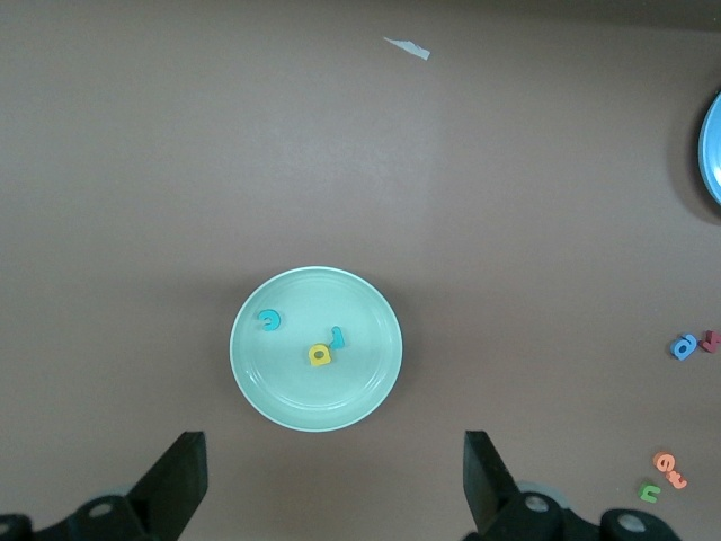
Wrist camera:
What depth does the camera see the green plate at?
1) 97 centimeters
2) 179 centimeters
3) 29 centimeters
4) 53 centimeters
4
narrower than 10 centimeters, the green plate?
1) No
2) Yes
1
